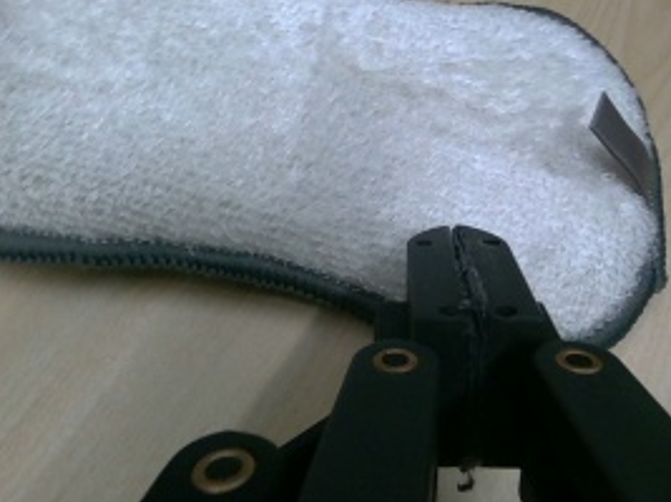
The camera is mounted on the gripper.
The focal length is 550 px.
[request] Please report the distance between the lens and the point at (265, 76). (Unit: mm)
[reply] 134
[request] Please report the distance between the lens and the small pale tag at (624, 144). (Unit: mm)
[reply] 118
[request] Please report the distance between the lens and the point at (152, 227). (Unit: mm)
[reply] 121
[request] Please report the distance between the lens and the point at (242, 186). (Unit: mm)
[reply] 123
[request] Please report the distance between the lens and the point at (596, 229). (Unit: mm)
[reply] 116
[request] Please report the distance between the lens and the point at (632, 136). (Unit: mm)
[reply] 121
